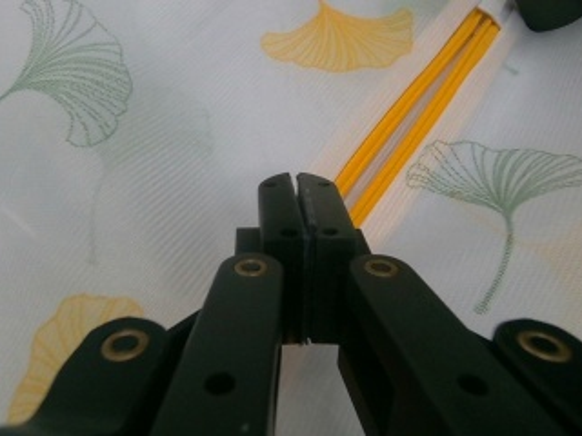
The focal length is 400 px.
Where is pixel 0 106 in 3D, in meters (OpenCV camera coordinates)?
(-0.088, -0.034, 0.113)

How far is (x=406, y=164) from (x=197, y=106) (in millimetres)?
67

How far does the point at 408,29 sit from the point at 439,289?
92 mm

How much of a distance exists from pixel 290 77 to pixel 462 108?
5.8 cm

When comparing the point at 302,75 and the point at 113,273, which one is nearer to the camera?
the point at 113,273

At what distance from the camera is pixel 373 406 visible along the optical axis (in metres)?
0.066

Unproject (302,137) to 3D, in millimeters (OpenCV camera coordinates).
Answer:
(3, -25, 122)

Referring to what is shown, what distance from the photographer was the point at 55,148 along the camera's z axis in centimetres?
11.1

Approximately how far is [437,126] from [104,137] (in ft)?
0.338

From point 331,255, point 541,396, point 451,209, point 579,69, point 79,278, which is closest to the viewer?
point 541,396

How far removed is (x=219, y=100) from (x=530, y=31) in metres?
0.116

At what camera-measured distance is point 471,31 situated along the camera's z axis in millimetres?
144

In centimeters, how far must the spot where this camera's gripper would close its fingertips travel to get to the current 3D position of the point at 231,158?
2.2

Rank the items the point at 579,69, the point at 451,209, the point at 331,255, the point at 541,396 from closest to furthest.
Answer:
the point at 541,396, the point at 331,255, the point at 451,209, the point at 579,69

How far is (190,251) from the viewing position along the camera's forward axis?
0.105 meters

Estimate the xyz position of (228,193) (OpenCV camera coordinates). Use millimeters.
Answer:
(-18, -7, 113)

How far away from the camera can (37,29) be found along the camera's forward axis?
12.4 centimetres

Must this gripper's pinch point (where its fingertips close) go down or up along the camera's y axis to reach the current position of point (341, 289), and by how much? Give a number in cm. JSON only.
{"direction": "down", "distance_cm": 1.9}

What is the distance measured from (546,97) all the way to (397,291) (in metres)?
0.113

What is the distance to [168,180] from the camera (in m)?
0.112

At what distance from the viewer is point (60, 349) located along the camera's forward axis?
9.3cm

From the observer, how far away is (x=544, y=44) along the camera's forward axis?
0.483ft

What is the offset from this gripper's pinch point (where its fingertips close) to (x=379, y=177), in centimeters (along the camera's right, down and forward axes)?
(2.8, -0.8, 1.2)

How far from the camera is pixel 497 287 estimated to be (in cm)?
11.3

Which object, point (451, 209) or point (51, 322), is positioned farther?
point (451, 209)

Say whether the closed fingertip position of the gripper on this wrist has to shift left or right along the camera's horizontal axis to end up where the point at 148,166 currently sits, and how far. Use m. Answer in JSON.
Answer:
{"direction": "left", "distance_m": 0.040}
